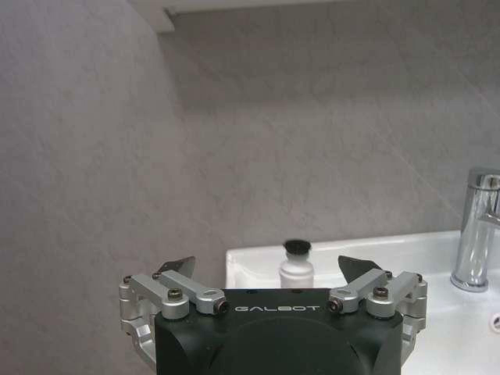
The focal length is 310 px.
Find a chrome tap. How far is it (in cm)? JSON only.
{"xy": [479, 230], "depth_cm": 46.0}
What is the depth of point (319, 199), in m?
0.534
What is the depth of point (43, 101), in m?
0.491
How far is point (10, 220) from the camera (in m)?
0.532
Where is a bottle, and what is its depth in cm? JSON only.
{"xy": [297, 266], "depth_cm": 34.1}
